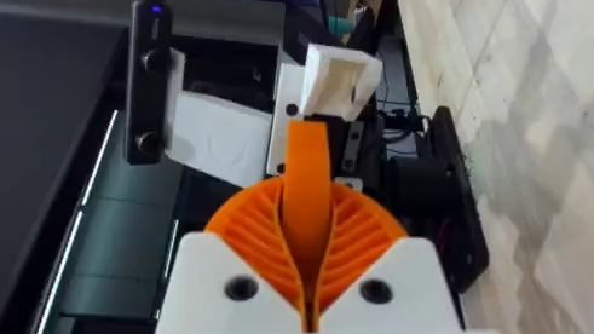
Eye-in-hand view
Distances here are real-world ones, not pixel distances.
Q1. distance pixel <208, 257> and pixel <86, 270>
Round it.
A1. Pixel <208, 257> and pixel <86, 270> are 11 ft apart.

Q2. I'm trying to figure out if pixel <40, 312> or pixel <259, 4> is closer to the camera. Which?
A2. Depth-wise, of pixel <40, 312> and pixel <259, 4>, the nearer is pixel <40, 312>.

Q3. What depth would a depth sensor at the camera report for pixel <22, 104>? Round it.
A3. The distance between the lens and pixel <22, 104> is 10 ft.

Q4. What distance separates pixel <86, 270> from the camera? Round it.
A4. By my estimate, pixel <86, 270> is 10 ft from the camera.

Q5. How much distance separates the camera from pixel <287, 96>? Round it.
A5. Pixel <287, 96> appears at a camera distance of 1 ft.

